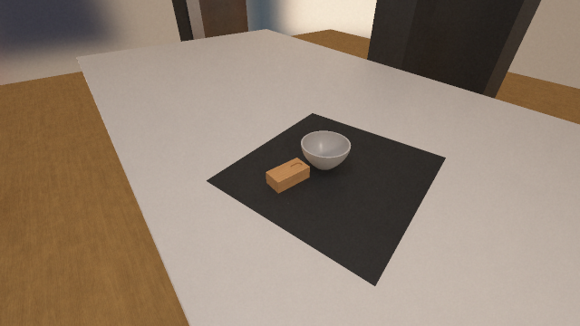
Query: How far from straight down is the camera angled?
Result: 53 degrees.
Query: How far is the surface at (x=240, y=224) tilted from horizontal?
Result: 0 degrees.
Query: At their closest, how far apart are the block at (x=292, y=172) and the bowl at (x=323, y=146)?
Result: 1.1 centimetres.
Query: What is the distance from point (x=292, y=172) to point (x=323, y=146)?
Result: 12.6 centimetres.
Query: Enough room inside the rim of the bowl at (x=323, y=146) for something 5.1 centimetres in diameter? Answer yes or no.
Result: Yes.
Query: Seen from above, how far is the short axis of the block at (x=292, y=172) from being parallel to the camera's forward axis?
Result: 38 degrees.
